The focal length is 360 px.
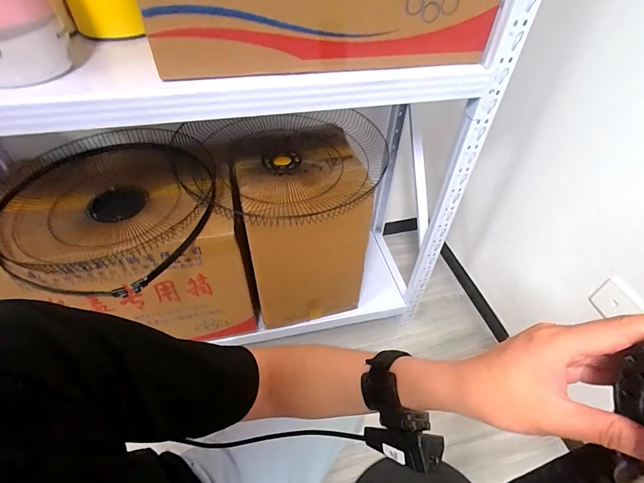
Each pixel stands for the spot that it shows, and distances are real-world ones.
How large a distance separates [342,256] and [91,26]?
0.85m

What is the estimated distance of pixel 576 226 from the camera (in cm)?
110.8

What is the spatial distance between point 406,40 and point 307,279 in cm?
65.0

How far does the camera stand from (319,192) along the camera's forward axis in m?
0.79

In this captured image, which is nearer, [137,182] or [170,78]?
[170,78]

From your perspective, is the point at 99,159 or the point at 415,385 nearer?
the point at 415,385

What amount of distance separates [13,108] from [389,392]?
0.67 metres

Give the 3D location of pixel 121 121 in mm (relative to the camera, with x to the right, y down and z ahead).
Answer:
(-330, -198, 587)

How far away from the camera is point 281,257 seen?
98.0cm

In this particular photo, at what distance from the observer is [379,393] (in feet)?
1.04

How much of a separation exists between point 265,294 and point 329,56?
689mm

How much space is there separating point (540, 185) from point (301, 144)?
2.515 ft

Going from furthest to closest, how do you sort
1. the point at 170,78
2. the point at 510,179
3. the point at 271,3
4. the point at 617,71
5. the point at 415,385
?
the point at 510,179 → the point at 617,71 → the point at 170,78 → the point at 271,3 → the point at 415,385

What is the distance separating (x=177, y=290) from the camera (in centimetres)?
90.6

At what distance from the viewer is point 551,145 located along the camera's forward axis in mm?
1052

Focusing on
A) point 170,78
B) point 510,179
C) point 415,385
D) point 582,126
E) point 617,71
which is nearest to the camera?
point 415,385

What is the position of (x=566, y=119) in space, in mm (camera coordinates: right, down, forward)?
(689, -345, 1001)

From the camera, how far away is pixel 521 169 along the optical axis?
1.12 meters

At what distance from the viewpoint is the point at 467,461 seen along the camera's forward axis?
41.14 inches

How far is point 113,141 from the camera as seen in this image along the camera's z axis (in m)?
1.04

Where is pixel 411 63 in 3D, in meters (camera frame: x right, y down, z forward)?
(0.161, -0.319, 0.636)

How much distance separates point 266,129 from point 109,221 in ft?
1.50

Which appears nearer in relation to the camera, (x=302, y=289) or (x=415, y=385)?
(x=415, y=385)
